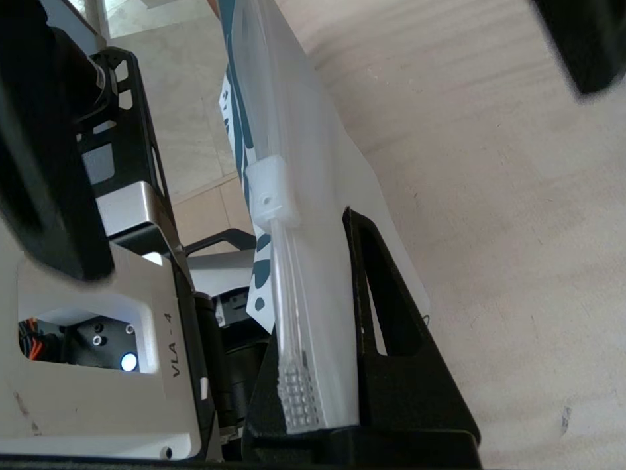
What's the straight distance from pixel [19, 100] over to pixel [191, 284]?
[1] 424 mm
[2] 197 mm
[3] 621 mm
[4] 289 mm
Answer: [1]
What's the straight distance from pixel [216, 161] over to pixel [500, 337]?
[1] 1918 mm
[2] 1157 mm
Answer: [2]
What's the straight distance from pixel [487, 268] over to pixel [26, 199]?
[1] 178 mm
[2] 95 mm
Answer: [1]
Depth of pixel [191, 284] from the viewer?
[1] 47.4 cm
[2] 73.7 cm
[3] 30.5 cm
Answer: [1]
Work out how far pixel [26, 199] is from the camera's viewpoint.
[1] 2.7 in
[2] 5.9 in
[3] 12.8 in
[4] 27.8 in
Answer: [1]
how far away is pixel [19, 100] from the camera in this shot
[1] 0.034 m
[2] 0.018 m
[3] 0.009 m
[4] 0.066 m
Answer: [4]
